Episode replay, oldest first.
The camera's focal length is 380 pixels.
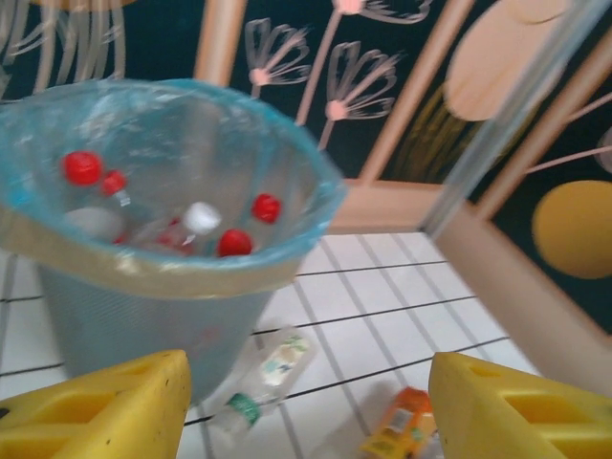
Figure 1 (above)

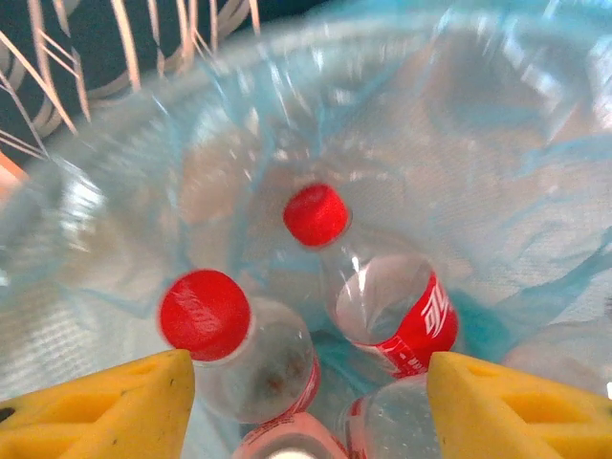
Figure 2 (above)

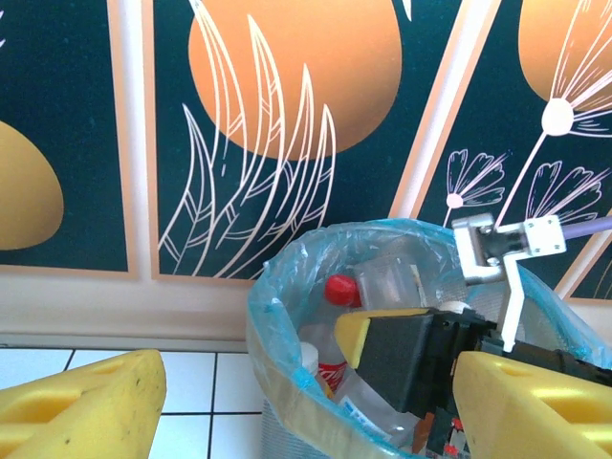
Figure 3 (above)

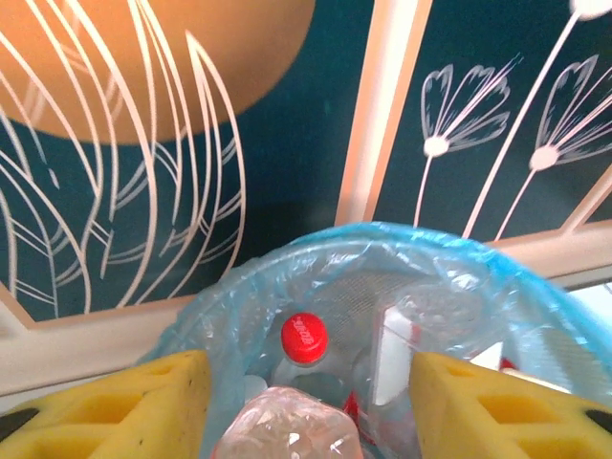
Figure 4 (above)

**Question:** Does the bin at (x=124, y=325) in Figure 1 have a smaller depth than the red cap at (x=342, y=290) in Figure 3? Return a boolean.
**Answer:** True

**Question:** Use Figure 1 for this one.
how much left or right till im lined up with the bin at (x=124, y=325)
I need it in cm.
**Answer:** left 13.9

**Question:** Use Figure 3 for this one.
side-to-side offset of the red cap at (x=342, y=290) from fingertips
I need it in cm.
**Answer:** right 3.6

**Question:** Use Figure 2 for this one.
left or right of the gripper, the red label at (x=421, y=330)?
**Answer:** right

